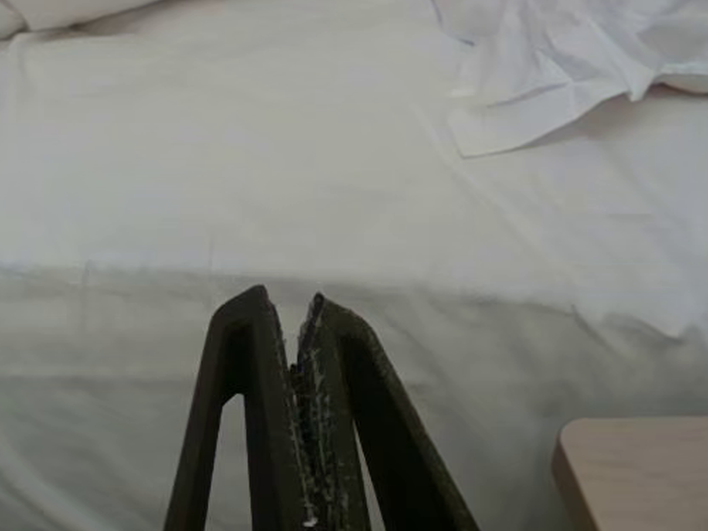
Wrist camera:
Operator: Please tell me the depth of the spot at (349, 173) as seen from the camera.
A: 32.1 centimetres
B: 50.0 centimetres
Robot: B
Operator: Estimate the camera's range to the spot at (2, 149).
A: 108.3 centimetres
B: 49.9 centimetres
Robot: B
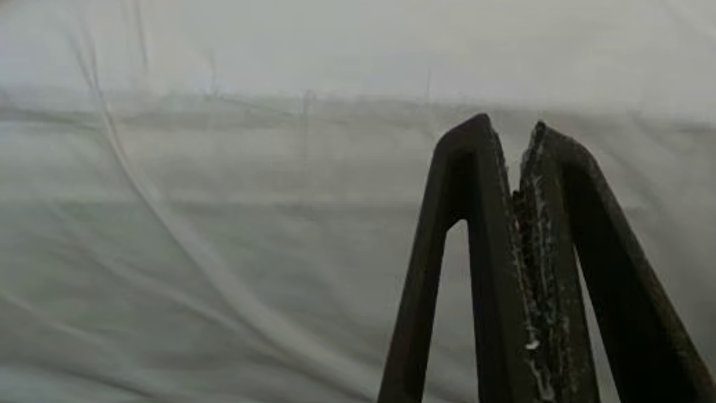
Operator: Please tell me the depth of the spot at (8, 202) as seen from the camera.
A: 87.6 centimetres
B: 49.5 centimetres
Robot: B
Operator: Estimate the camera's range to the spot at (203, 351).
A: 79.8 centimetres
B: 54.0 centimetres
Robot: B
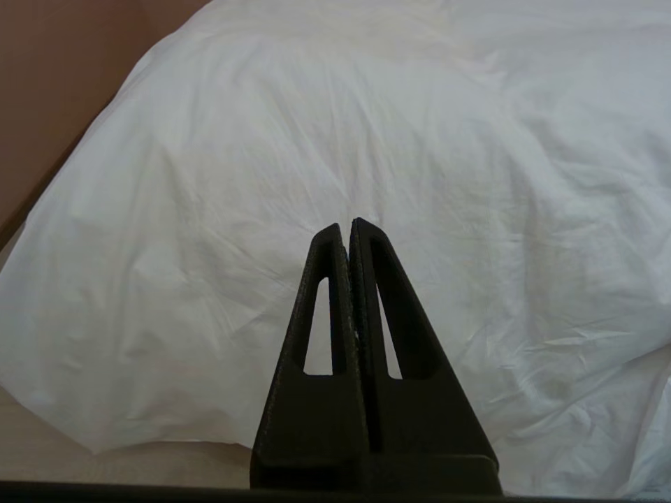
Operator: Please tell me the depth of the spot at (70, 279) as seen from the camera.
A: 27.3 centimetres
B: 45.4 centimetres
Robot: B
Operator: Estimate the camera's range to the spot at (200, 163).
A: 43.1 centimetres
B: 27.6 centimetres
Robot: A
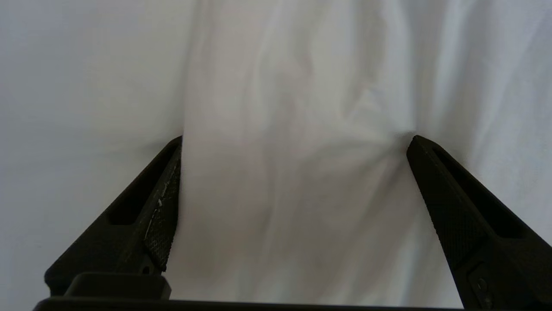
Operator: Please tell me the depth of the spot at (343, 266) as seen from the camera.
A: 6.7 centimetres
B: 13.1 centimetres
Robot: B
Operator: Estimate the camera's range to the spot at (255, 237).
A: 12.8 centimetres
B: 7.6 centimetres
Robot: A
